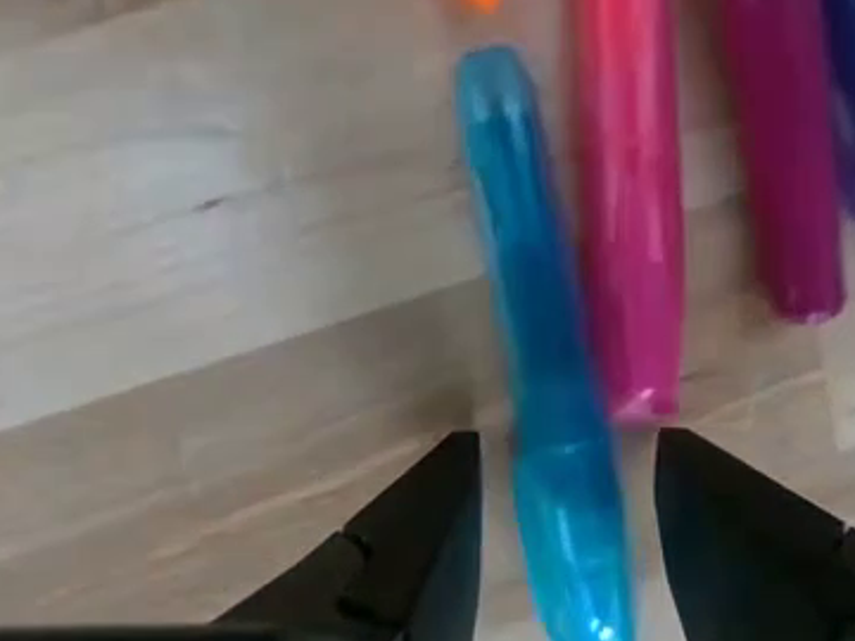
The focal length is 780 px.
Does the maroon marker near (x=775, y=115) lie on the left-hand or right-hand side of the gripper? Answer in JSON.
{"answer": "right"}
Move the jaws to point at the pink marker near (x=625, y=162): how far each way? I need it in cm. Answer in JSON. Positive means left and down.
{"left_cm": -0.5, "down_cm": -4.1}
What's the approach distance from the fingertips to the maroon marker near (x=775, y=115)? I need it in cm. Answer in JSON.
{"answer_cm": 0.6}
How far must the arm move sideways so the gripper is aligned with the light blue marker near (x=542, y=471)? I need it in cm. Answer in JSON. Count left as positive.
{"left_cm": 0.5}
